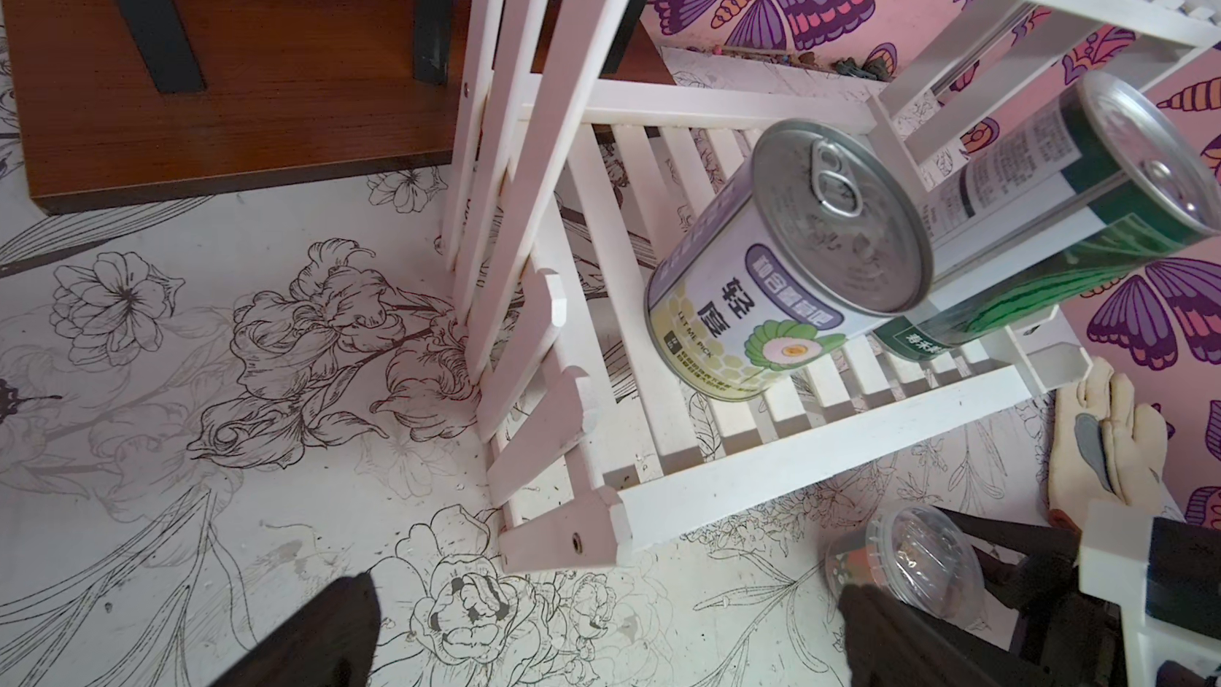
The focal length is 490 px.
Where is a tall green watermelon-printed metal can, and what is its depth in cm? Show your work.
Location: (1091, 194)
Edge pixels: (996, 142), (1064, 299)
Size in the image = √((1064 - 996)² + (299 - 142)²) = 171 px
Real size ≈ 6.9 cm
Distance = focal length × real size / size in the image = 490 × 6.9 / 171 = 19.8 cm
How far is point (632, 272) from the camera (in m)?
0.228
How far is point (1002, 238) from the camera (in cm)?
20.7
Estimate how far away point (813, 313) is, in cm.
15.6
